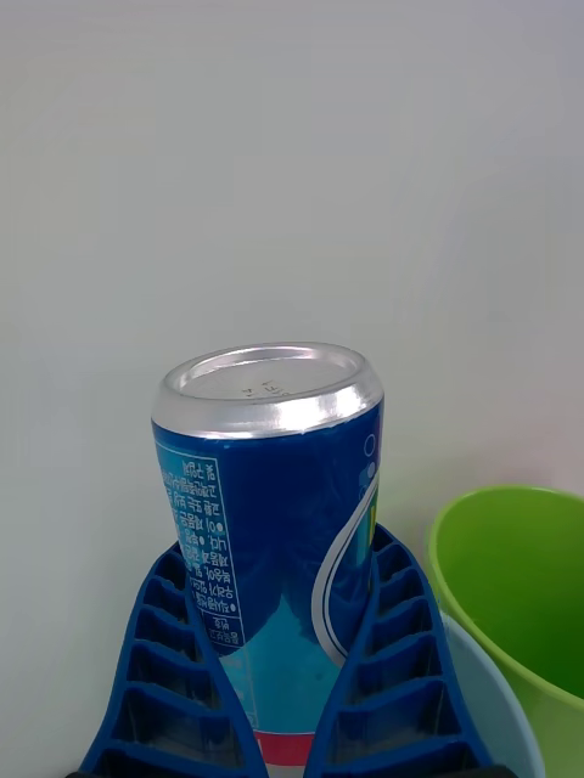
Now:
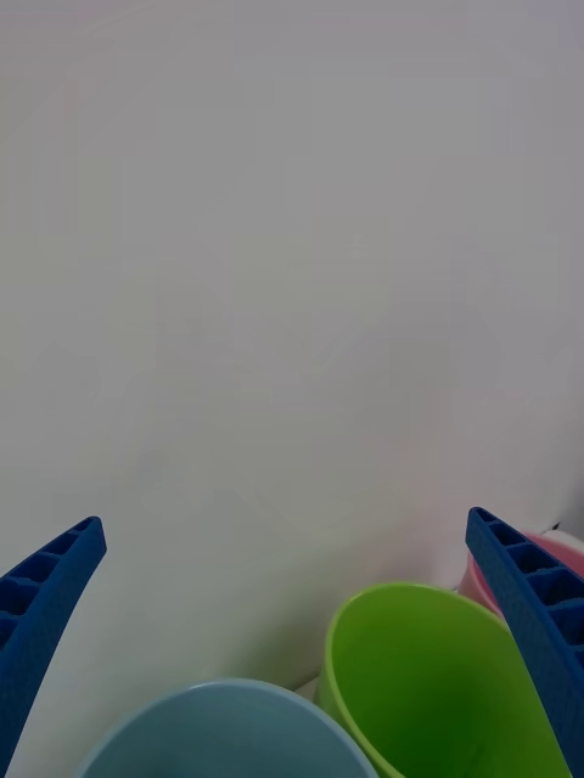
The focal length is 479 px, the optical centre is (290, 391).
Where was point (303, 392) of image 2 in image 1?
[392, 267]
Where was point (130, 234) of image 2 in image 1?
[185, 70]
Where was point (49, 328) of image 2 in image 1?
[110, 186]
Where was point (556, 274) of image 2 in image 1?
out of view
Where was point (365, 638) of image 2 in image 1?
[477, 548]
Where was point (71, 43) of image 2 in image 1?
out of view
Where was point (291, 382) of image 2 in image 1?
[378, 255]
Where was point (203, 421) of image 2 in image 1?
[282, 298]
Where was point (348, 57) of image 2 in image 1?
out of view
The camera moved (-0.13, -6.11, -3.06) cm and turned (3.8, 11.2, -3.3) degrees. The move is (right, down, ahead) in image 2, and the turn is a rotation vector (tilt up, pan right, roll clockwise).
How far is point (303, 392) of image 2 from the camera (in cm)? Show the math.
Same point in image 1: (392, 267)
Lens distortion: small
Corrected for the turn = (392, 267) rotated by (-3.8, -11.2, 3.3) degrees = (302, 306)
Parallax in y = 306 - 392 = -86 px
Pixels from centre = 306 - 391 = -85 px
Depth = (focal length * move down - pixels from centre * move ahead) / parallax = (479 * (-6.11) - (-85) * (-3.06)) / (-86) = (-2926.69 - 260.1) / (-86) = -3186.79 / (-86) = 37.1 cm
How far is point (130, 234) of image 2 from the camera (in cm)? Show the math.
Same point in image 1: (185, 70)
Lens distortion: small
Corrected for the turn = (185, 70) rotated by (-3.8, -11.2, 3.3) degrees = (107, 89)
Parallax in y = 89 - 234 = -145 px
Pixels from centre = 89 - 391 = -302 px
Depth = (focal length * move down - pixels from centre * move ahead) / parallax = (479 * (-6.11) - (-302) * (-3.06)) / (-145) = (-2926.69 - 924.12) / (-145) = -3850.81 / (-145) = 26.6 cm
